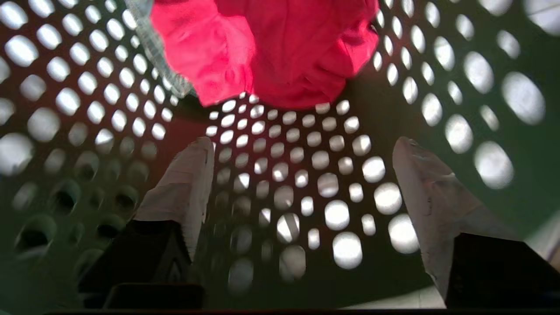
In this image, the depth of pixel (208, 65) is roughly 0.342m.
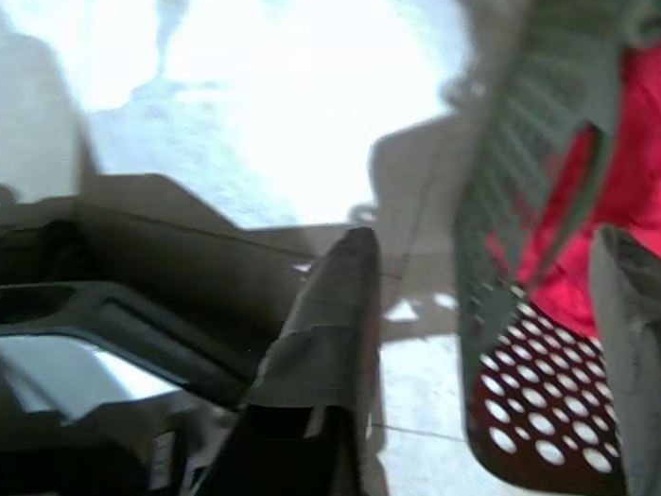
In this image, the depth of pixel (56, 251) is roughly 0.613m.
